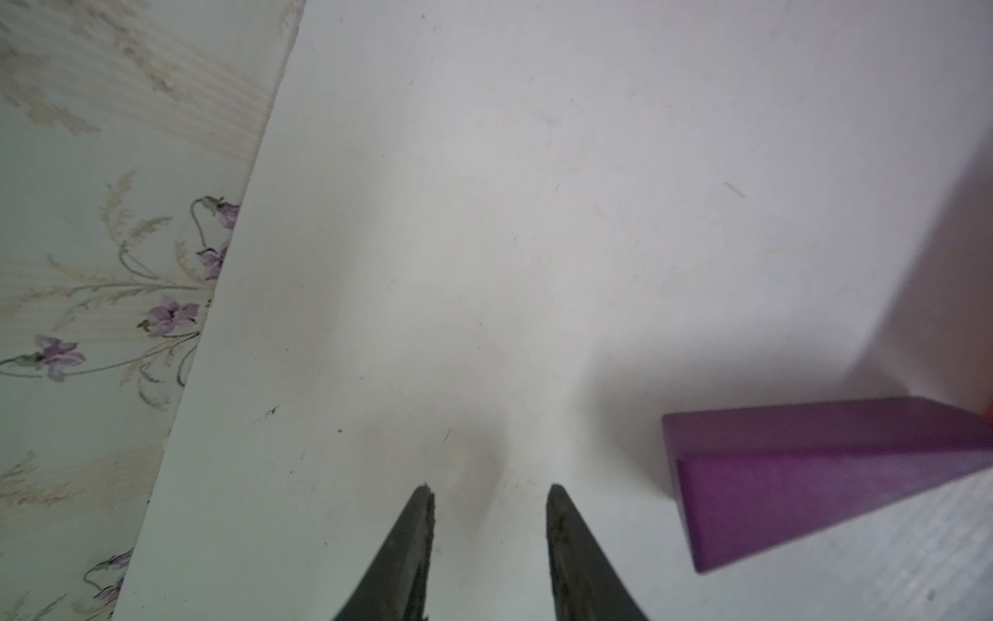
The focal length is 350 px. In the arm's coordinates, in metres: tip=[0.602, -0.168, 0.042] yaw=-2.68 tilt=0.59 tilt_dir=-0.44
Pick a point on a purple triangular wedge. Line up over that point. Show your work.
Purple triangular wedge: pixel (877, 462)
Spot straight below the gripper: (520, 460)
Gap right in the image ≈ 0.080 m
Gap up in the image ≈ 0.022 m
Image right, in the arm's axes = (cos(yaw), sin(yaw)) = (cos(-2.68), sin(-2.68)) = (-0.895, -0.445)
Image up, in the arm's axes = (-sin(yaw), cos(yaw)) = (0.445, -0.895)
Move = gap right × image right + gap up × image up = 0.080 × (-0.895, -0.445) + 0.022 × (0.445, -0.895) = (-0.062, -0.055) m
New position = tip + move = (0.602, -0.168) + (-0.062, -0.055) = (0.540, -0.223) m
Distance to move = √((-0.062)² + (-0.055)²) = 0.083 m
Lined up before the move (within 0.02 m)? 0.083 ≥ 0.02, so no
